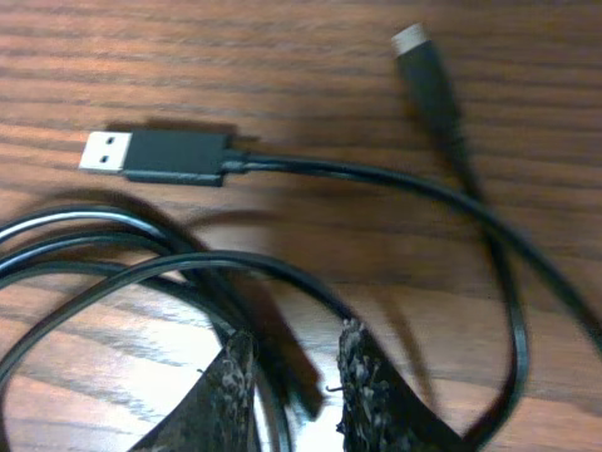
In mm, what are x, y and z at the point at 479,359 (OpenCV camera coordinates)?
(50, 38, 116)

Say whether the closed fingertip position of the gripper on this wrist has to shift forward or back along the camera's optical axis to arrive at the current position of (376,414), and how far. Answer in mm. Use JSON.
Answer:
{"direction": "back", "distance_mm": 30}

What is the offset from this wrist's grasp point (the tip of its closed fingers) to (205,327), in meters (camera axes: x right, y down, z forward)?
(-0.025, -0.004, 0.025)

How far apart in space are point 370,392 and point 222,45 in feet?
0.316

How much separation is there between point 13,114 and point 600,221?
17.0cm

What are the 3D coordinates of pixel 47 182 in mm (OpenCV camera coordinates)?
(-77, -13, 120)

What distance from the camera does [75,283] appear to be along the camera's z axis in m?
0.122

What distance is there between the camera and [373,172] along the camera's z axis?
0.110 metres

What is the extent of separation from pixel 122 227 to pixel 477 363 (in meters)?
0.109

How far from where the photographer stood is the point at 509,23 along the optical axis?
10.8cm

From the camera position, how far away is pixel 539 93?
0.109 metres

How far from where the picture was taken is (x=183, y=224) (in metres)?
0.118

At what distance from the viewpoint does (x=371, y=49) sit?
111 mm

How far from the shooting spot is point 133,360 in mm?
123

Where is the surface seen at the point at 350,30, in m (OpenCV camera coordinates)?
(0.013, -0.053, 0.111)

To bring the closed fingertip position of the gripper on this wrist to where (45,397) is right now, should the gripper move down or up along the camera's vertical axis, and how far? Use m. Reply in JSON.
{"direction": "down", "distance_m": 0.020}

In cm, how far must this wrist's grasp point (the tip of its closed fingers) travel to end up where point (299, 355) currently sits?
2.4

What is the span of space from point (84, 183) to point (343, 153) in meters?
0.077

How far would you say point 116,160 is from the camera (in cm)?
10.8

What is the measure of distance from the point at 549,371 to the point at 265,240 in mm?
88

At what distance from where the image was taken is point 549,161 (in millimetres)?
111

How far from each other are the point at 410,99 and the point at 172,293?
0.278 ft
